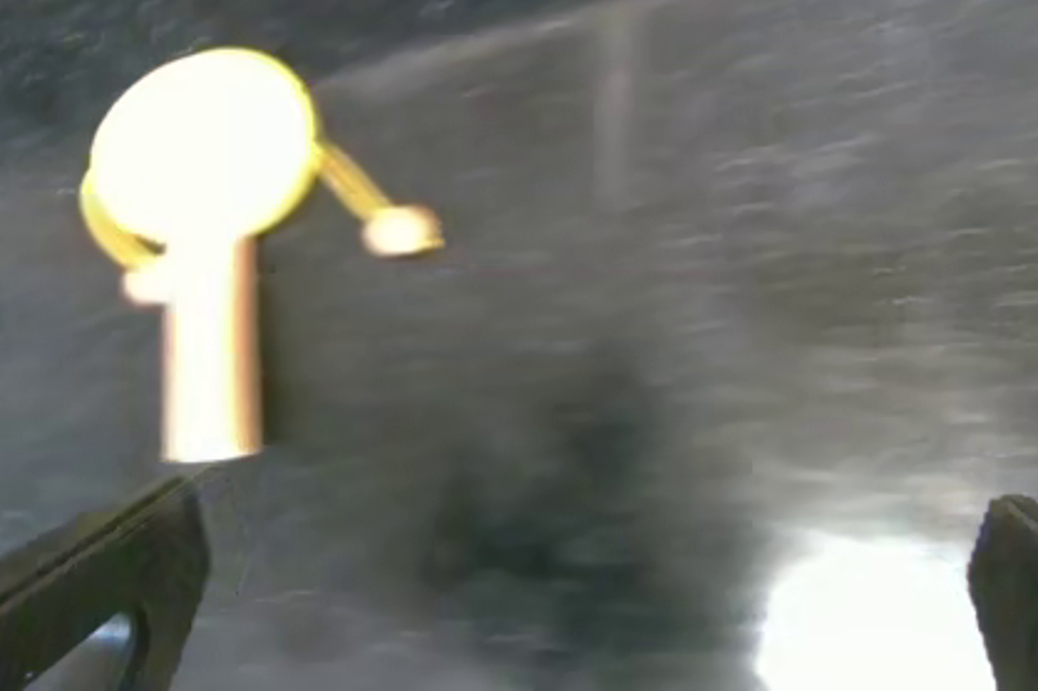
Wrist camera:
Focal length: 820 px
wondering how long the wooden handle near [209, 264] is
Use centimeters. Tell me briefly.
around 5.1 cm
